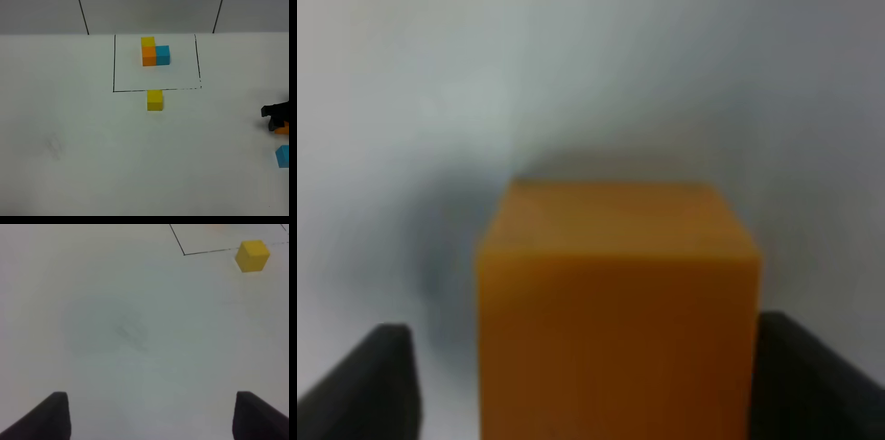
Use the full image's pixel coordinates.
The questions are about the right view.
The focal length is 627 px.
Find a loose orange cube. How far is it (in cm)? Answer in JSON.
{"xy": [618, 293], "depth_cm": 9.5}
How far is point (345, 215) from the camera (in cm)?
13.8
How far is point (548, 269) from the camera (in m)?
0.095
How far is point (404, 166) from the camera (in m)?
0.135
